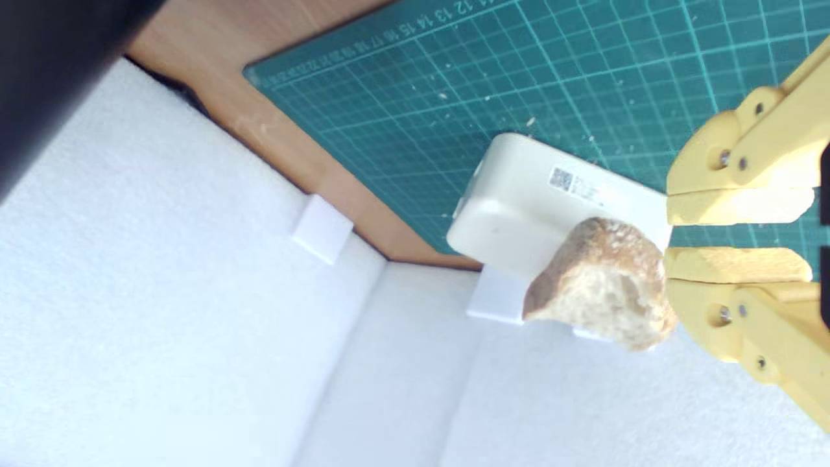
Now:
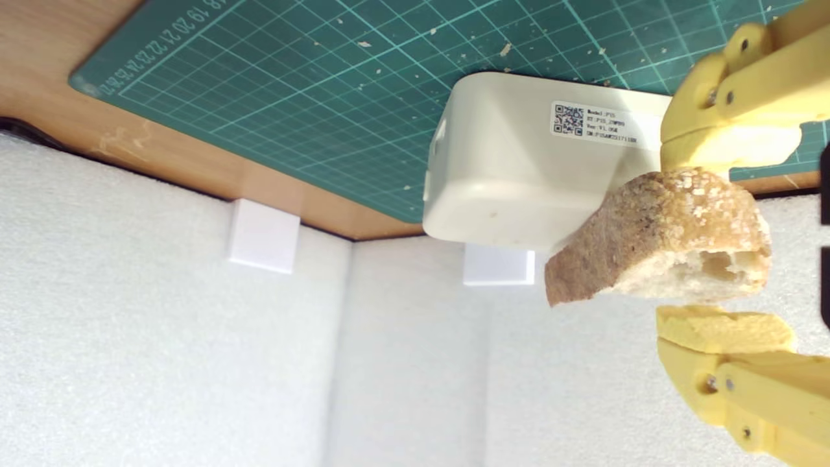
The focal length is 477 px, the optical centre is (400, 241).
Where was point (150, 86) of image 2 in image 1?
[295, 89]
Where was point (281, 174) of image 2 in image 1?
[354, 180]
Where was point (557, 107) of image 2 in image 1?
[556, 169]
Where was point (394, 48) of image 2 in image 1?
[461, 103]
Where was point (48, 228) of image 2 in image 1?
[179, 167]
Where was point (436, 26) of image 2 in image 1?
[489, 95]
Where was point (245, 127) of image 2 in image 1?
[345, 134]
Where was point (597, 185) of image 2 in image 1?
[567, 226]
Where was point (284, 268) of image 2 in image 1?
[329, 259]
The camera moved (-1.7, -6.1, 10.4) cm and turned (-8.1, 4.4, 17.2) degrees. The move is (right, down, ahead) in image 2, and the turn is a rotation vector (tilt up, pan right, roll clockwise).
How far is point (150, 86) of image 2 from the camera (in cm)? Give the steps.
Same point in image 1: (295, 89)
Lens distortion: small
Corrected for the turn = (295, 89) rotated by (8.1, -4.4, -17.2) degrees = (195, 55)
Disparity in x = 195 − 150 = 45 px
Pixels from centre = 195 − 400 = -205 px
Depth = (focal length × move right − pixels from centre × move ahead) ÷ disparity = (477 × (-1.7) − (-205) × 10.4) ÷ 45 = (-810.9 − (-2132)) ÷ 45 = 1321.1 ÷ 45 = 29.4 cm
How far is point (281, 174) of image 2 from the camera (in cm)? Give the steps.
Same point in image 1: (354, 180)
Lens distortion: small
Corrected for the turn = (354, 180) rotated by (8.1, -4.4, -17.2) degrees = (288, 132)
Disparity in y = 132 − 174 = -42 px
Pixels from centre = 132 − 241 = -109 px
Depth = (focal length × move down − pixels from centre × move ahead) ÷ disparity = (477 × (-6.1) − (-109) × 10.4) ÷ (-42) = (-2909.7 − (-1133.6)) ÷ (-42) = -1776.1 ÷ (-42) = 42.3 cm
